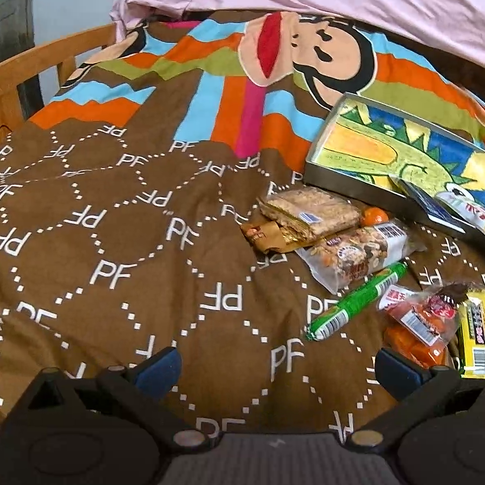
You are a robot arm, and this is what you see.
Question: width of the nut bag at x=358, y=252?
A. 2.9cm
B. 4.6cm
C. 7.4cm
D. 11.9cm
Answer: B

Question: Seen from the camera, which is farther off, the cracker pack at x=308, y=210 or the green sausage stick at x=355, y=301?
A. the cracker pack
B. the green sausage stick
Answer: A

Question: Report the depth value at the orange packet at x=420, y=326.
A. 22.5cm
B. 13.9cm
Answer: A

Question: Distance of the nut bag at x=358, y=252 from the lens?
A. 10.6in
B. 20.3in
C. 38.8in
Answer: A

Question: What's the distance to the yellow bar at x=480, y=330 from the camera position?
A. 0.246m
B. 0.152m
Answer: A

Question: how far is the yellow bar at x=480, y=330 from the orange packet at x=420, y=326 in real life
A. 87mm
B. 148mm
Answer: A

